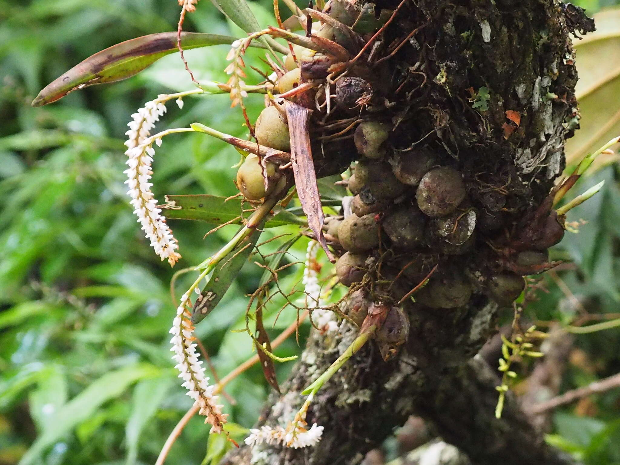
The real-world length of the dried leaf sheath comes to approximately 7.9 centimetres.
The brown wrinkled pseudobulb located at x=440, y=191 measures 2.7 centimetres across.
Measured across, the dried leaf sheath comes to 1.0 centimetres.
